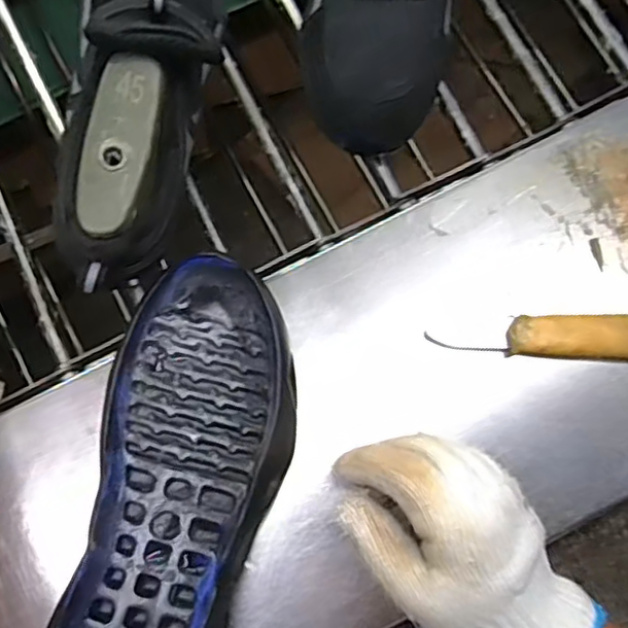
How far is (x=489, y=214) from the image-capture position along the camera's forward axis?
471 mm

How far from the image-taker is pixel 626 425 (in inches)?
17.21

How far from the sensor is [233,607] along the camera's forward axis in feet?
1.32

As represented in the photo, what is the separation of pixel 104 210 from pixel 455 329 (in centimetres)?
24.3

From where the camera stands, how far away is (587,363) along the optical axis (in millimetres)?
447

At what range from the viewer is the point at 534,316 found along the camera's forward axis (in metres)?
0.44

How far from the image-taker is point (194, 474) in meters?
0.41

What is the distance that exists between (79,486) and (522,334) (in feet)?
1.01

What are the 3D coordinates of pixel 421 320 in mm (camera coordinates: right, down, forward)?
(73, 6, 454)

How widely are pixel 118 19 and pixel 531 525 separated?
0.37 meters

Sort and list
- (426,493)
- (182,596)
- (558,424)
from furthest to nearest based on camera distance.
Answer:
1. (558,424)
2. (182,596)
3. (426,493)

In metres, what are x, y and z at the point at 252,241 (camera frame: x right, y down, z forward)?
(-0.115, -0.131, 1.205)

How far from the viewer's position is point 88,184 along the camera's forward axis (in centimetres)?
37.5

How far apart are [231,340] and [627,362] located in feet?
0.86

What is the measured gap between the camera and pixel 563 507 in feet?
1.38

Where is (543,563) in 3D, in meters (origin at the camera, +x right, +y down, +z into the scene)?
(0.131, 0.145, 0.378)

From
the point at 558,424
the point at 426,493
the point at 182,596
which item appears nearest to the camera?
the point at 426,493

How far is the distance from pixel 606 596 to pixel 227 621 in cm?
91.0

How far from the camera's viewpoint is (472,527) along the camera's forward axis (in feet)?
1.12

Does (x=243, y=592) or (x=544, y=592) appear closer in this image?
(x=544, y=592)

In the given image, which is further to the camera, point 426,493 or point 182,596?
point 182,596

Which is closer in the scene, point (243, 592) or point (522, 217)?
point (243, 592)

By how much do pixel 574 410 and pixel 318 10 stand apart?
334 mm
